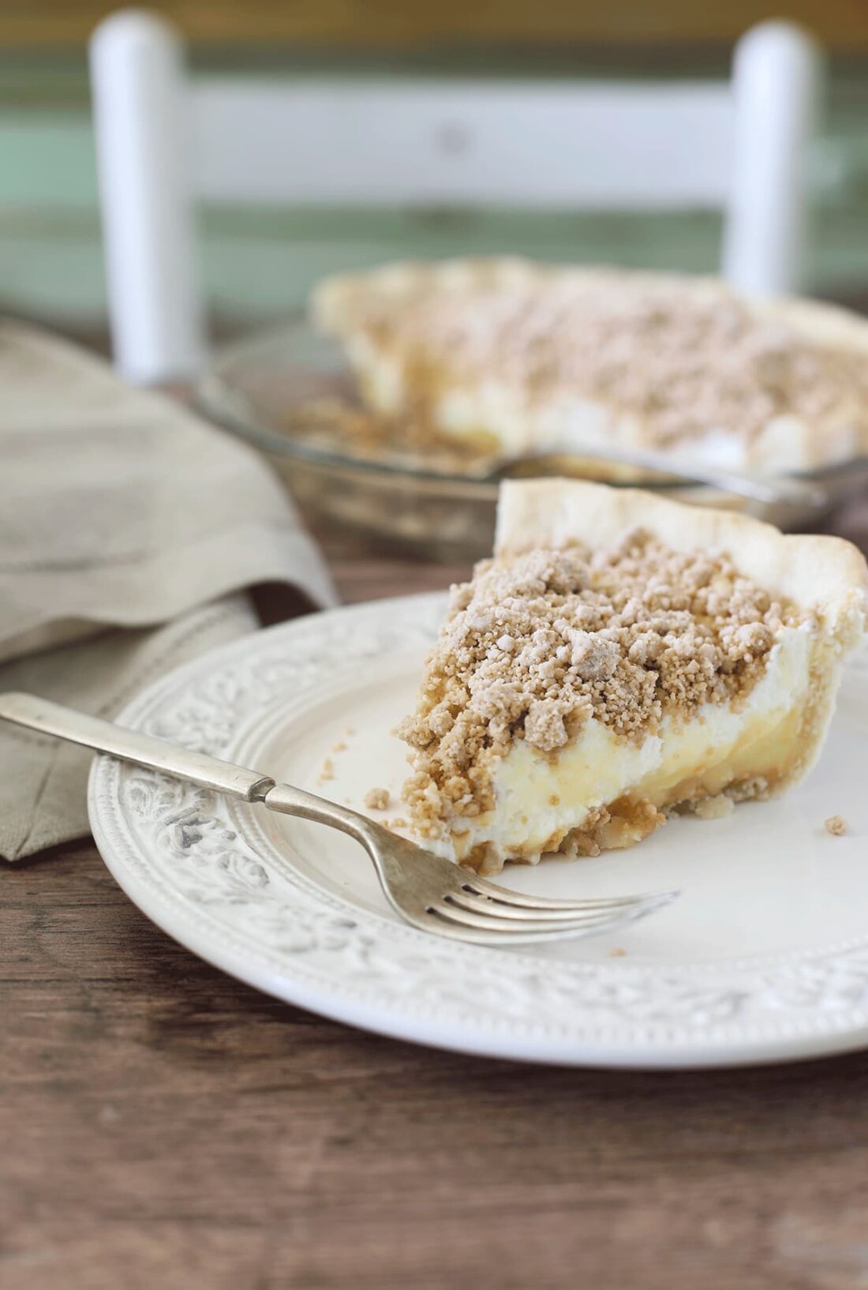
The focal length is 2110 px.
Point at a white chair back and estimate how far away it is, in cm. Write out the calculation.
Location: (431, 160)
Endpoints: (101, 176), (807, 140)
Size in the image = √((807 - 101)² + (176 - 140)²) = 707 px
Real size ≈ 39.0 cm
Distance = focal length · real size / size in the image = 2110 · 39.0 / 707 = 116.4 cm
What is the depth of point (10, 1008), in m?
0.526
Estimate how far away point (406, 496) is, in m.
0.787
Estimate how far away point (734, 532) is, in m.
0.668
